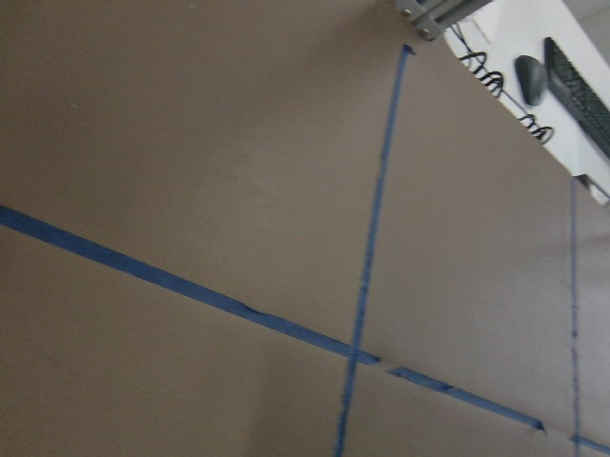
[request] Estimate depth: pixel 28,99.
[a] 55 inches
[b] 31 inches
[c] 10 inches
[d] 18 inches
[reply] c
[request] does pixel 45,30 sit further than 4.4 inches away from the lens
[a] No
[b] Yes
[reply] b
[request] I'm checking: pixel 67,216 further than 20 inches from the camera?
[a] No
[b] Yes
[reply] a
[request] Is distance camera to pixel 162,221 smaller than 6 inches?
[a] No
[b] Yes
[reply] a
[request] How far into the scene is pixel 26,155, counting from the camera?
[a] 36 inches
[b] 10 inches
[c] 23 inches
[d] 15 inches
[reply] b
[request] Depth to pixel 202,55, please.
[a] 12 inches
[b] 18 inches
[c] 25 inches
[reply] a
